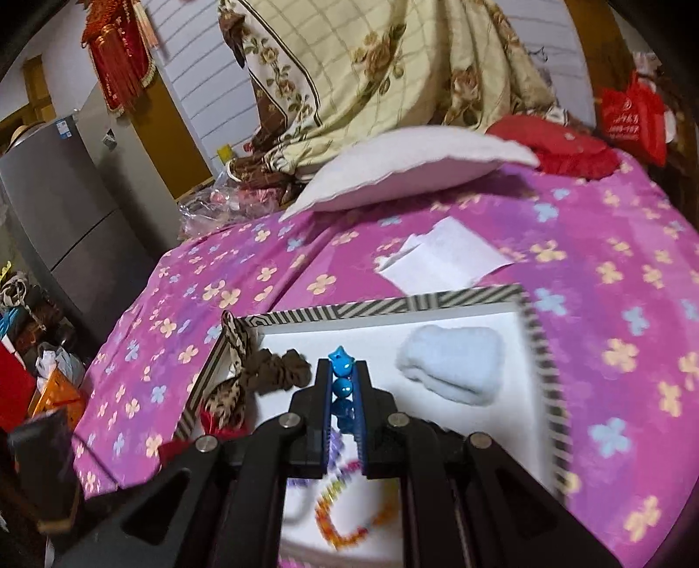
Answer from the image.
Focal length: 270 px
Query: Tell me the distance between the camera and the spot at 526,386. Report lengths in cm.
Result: 16.8 centimeters
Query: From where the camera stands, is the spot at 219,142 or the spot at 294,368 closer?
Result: the spot at 294,368
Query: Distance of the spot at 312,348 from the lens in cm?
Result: 28.4 centimeters
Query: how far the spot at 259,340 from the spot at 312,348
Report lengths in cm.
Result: 7.7 centimeters
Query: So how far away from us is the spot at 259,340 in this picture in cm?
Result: 31.9 centimeters
